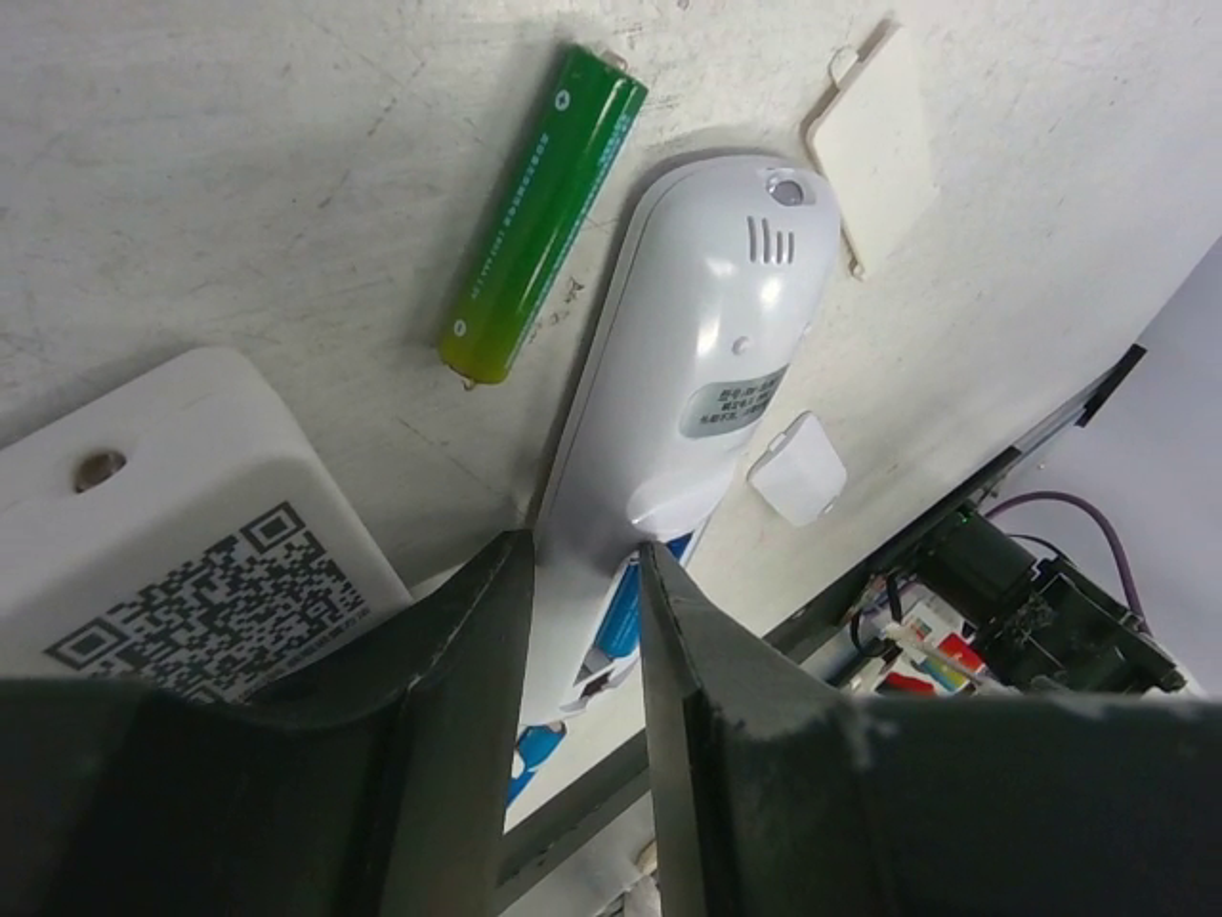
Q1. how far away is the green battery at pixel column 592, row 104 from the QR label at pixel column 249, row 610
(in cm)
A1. about 6.9cm

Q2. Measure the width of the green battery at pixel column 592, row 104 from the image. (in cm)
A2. about 1.0cm

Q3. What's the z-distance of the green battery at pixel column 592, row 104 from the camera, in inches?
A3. about 3.4in

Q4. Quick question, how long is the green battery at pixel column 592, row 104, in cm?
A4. about 4.2cm

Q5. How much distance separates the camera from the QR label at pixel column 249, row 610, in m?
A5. about 0.083m

